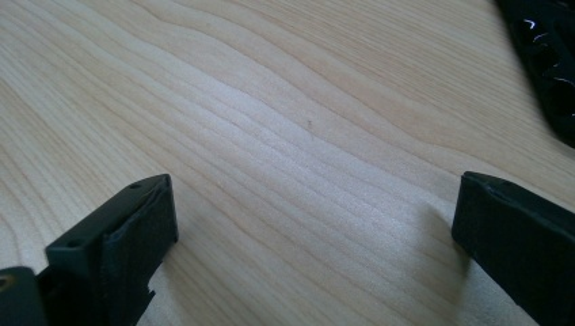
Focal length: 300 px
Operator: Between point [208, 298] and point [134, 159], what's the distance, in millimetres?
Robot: The distance is about 58 millimeters.
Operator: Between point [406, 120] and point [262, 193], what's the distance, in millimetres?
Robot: The distance is about 65 millimeters.
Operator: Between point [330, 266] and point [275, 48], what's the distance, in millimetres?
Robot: The distance is about 99 millimeters.
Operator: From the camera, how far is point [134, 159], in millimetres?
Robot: About 111 millimeters.
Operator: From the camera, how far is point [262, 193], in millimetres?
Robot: Estimated at 104 millimeters.
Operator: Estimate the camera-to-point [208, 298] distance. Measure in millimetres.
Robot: Its depth is about 89 millimeters.
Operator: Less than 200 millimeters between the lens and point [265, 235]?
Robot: yes
